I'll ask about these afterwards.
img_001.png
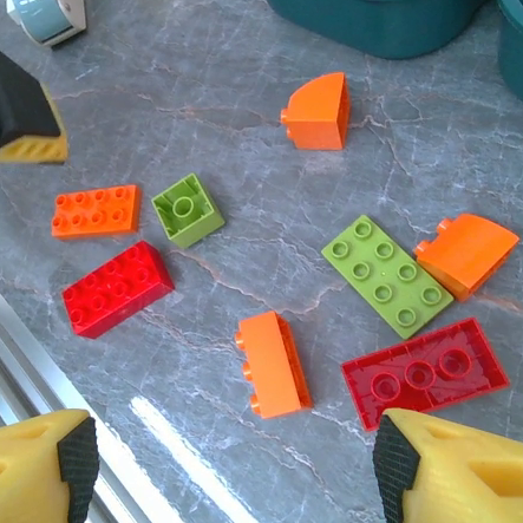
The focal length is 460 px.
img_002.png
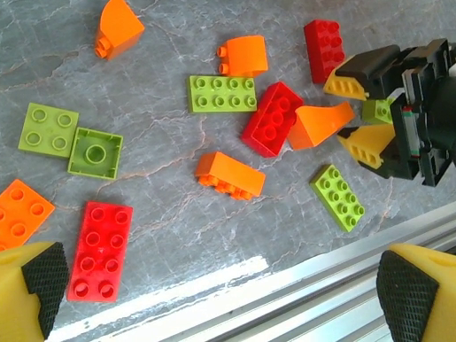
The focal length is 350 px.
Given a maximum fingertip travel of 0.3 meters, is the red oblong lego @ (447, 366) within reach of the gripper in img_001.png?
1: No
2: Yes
2: Yes
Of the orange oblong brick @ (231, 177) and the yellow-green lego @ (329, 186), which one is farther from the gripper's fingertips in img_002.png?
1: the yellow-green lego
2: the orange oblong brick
1: the yellow-green lego
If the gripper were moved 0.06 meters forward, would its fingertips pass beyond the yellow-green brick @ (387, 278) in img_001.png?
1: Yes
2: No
2: No
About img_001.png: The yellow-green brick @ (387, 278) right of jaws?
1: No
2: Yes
2: Yes
